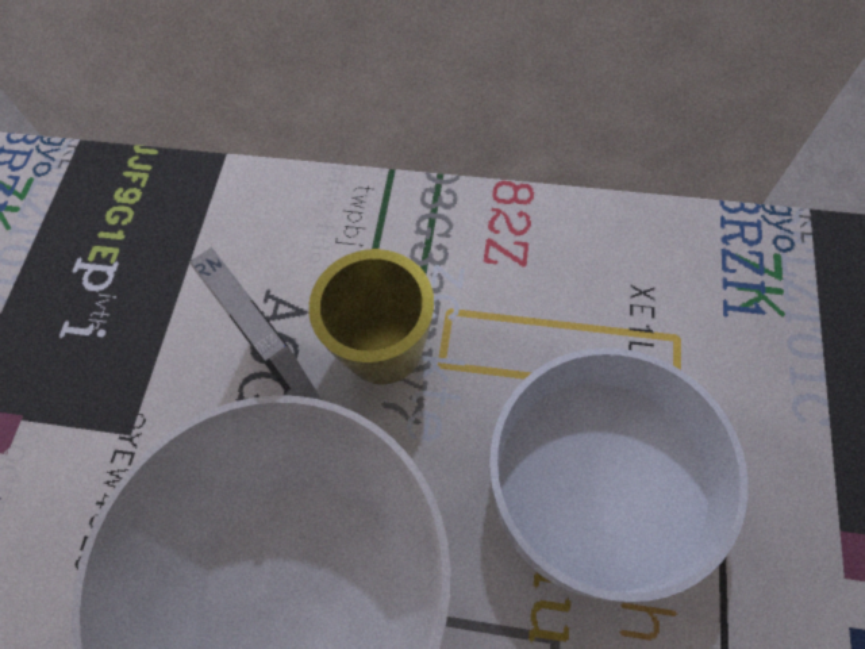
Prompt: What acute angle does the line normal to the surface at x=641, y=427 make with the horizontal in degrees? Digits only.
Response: 90

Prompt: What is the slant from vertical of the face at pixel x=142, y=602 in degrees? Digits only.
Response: 21

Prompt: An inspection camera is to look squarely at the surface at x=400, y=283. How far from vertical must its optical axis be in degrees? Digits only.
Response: 82

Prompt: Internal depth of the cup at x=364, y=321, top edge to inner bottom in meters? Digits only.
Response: 0.04

